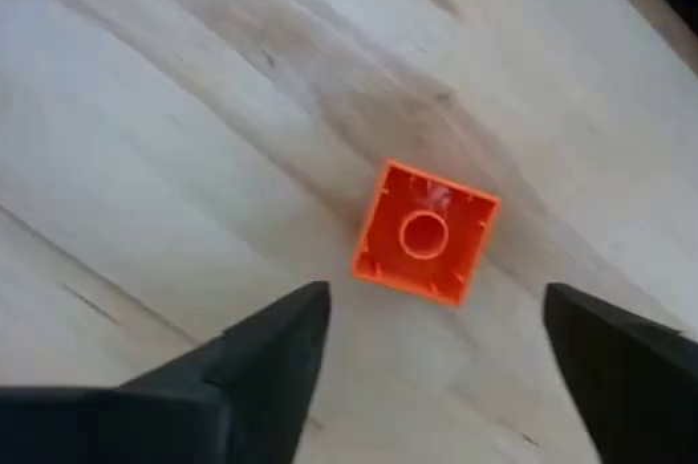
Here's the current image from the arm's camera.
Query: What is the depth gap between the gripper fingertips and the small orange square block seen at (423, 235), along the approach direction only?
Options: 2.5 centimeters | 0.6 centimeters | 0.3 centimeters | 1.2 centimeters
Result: 2.5 centimeters
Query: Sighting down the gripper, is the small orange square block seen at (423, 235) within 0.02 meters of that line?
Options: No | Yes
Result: Yes
